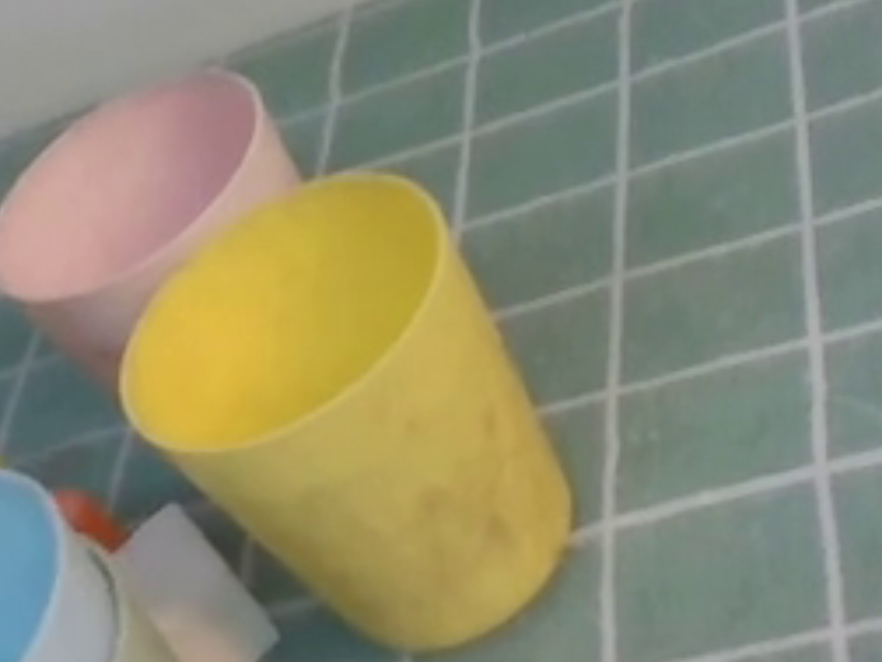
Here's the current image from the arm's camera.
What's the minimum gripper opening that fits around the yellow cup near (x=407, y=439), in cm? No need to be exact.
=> 7 centimeters
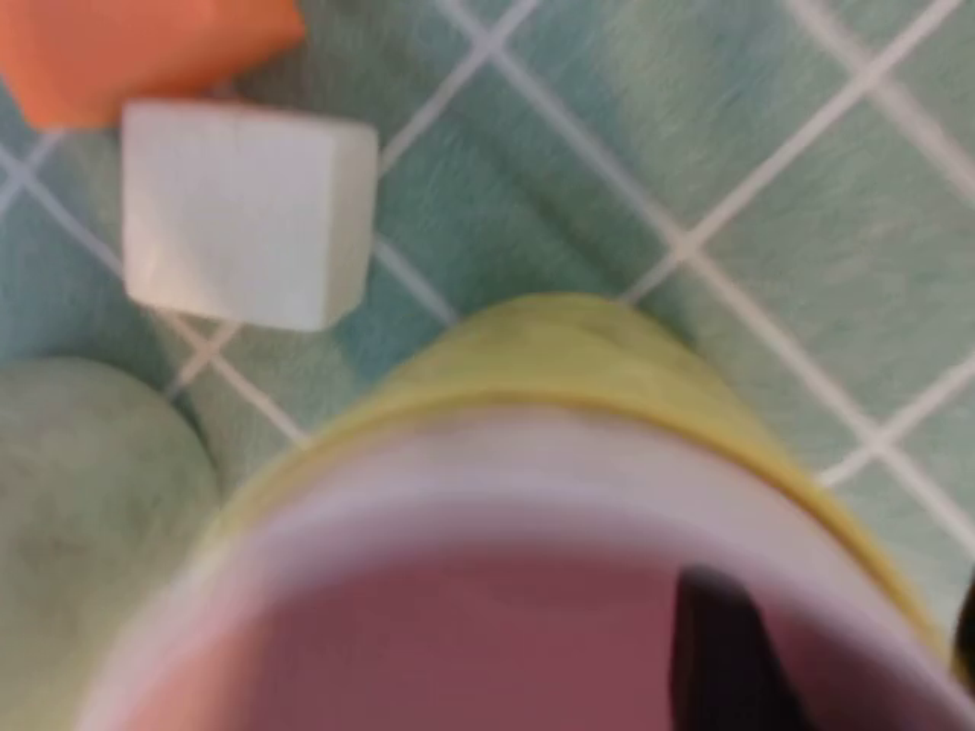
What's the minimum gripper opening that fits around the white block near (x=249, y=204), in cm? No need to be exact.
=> 5 centimeters
